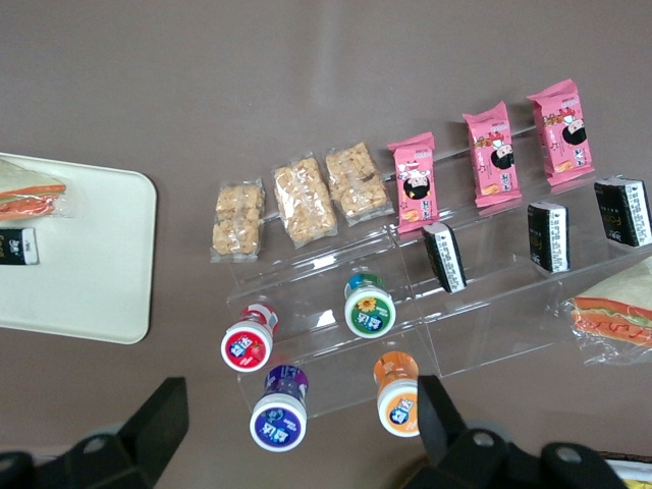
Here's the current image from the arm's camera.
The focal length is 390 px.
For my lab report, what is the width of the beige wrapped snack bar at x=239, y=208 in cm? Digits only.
6.1
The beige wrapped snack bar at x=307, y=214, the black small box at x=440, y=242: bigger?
beige wrapped snack bar
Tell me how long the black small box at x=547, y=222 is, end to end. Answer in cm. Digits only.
7.7
